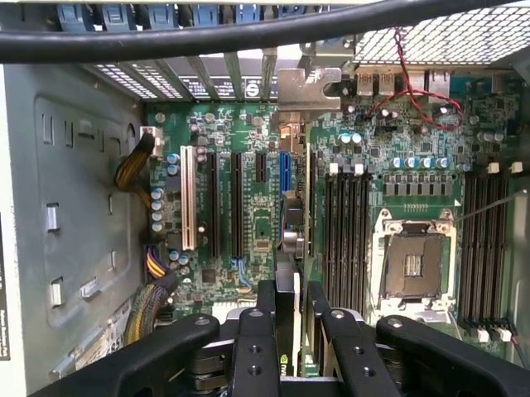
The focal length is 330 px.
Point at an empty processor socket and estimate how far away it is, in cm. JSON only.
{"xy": [411, 257], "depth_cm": 29.0}
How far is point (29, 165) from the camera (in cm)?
14.3
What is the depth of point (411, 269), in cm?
29.0
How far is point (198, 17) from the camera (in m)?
0.150
